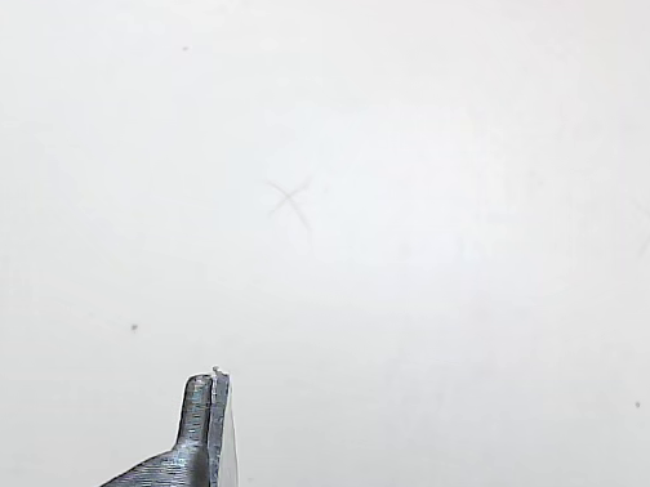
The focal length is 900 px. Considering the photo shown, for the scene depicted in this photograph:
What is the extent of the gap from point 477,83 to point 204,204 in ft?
0.287

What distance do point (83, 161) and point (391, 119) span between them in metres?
0.087

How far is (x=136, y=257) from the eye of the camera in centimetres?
22.7

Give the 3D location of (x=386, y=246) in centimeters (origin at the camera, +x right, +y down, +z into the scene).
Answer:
(1.6, 0.1, 23.3)

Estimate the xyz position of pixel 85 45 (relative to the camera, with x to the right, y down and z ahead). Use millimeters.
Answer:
(-71, -59, 251)

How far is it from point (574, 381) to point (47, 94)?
6.59 inches

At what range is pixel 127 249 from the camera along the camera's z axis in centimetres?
22.8

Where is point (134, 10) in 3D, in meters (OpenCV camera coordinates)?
(-0.058, -0.071, 0.257)

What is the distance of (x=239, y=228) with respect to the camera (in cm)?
23.2

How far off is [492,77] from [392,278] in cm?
7.1

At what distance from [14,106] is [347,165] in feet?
0.321

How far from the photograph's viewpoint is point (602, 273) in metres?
0.235

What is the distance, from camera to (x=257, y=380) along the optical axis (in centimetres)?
21.7

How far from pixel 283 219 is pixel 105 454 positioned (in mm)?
77

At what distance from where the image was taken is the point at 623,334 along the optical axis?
228 millimetres

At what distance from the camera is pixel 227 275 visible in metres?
0.227

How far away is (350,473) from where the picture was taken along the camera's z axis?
21.0cm

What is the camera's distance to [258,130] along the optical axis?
0.799 ft
